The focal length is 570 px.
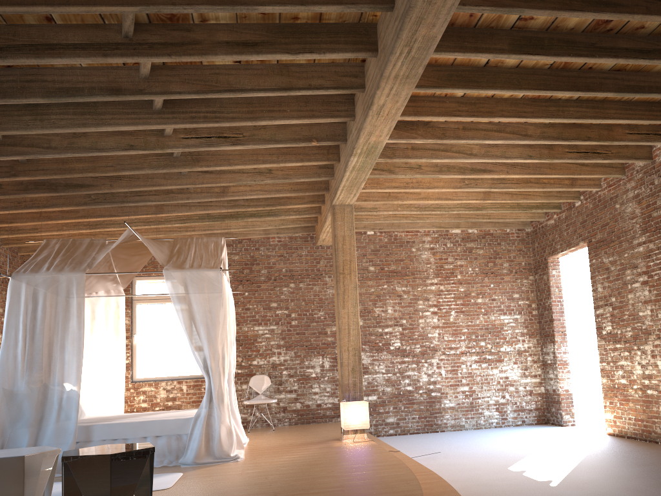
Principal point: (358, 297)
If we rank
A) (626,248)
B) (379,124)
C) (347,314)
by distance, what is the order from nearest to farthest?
(379,124) < (347,314) < (626,248)

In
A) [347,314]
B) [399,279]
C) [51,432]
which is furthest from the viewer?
[399,279]

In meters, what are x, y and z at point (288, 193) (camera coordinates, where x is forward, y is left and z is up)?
(7.83, 0.98, 1.43)

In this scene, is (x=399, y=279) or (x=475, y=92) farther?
(x=399, y=279)

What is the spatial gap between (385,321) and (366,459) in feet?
15.5

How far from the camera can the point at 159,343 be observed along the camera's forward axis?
969 centimetres

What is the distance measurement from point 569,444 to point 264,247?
588 centimetres

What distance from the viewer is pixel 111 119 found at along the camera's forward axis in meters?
5.25

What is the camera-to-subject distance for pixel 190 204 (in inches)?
322

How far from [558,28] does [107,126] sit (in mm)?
4058

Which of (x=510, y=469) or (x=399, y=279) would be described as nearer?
(x=510, y=469)

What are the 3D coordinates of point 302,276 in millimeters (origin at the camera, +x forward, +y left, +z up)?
(10139, 1007, 365)

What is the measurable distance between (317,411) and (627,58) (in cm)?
709

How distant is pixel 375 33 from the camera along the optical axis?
14.8 ft

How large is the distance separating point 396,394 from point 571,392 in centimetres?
308

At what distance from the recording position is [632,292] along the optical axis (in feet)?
26.1

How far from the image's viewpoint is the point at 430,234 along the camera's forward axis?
34.9ft

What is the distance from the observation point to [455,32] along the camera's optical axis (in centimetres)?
462

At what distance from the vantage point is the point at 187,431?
619 cm

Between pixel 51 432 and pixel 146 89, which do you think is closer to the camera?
pixel 146 89

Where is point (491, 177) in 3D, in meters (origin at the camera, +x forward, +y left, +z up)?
(8.35, -1.94, 1.75)

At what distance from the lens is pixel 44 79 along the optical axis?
462 cm

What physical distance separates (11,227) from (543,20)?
7.63 m
